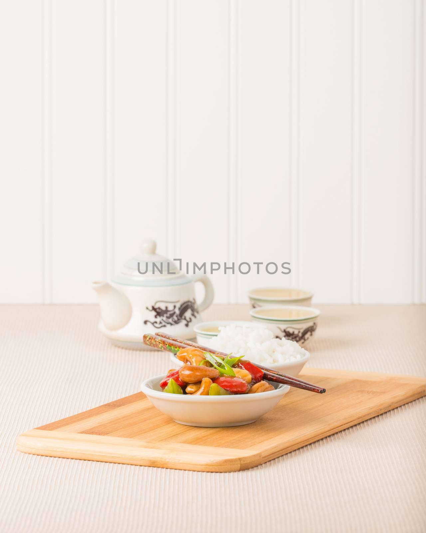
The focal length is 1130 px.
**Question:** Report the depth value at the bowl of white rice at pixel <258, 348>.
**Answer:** 104 centimeters

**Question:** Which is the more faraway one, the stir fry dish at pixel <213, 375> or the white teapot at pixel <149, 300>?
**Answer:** The white teapot

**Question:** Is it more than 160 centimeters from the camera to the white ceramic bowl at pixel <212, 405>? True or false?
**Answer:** False

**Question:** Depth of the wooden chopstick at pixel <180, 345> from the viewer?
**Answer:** 104 centimeters

